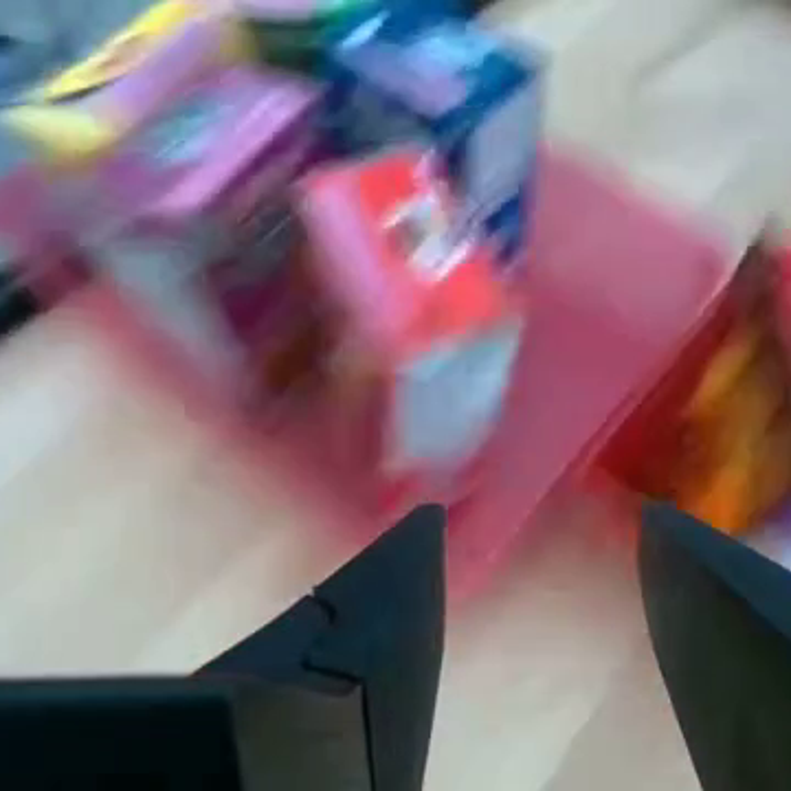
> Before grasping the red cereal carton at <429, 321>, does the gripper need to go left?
yes
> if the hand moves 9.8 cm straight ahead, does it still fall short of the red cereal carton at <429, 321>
no
